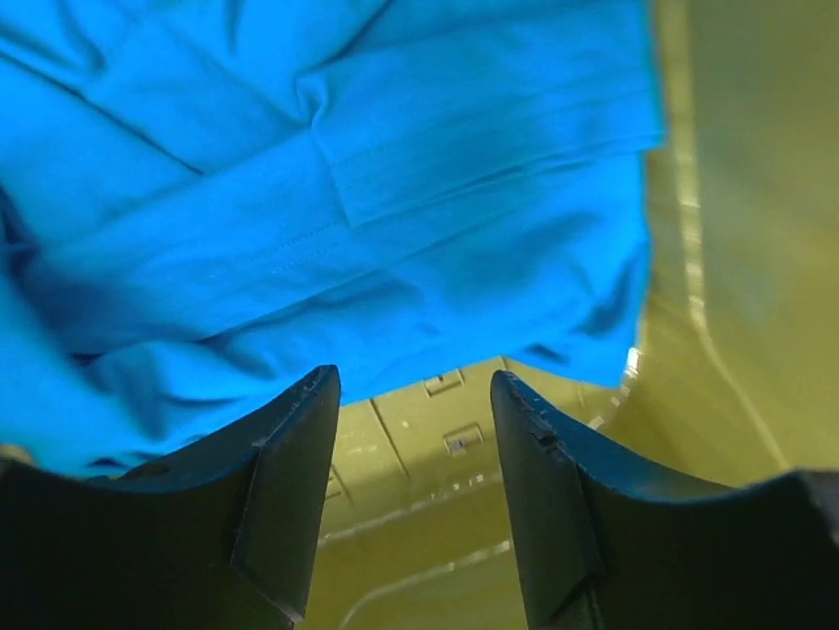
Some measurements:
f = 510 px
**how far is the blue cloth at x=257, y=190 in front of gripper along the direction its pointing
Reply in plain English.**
Only counting the approach direction, the blue cloth is forward of the fingertip plane by 5.5 centimeters.

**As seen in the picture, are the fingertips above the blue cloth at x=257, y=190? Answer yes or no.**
No.

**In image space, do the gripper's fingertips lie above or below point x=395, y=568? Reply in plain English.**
In the 2D image, the gripper's fingertips are above point x=395, y=568.

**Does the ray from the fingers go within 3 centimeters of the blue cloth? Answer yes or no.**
No.

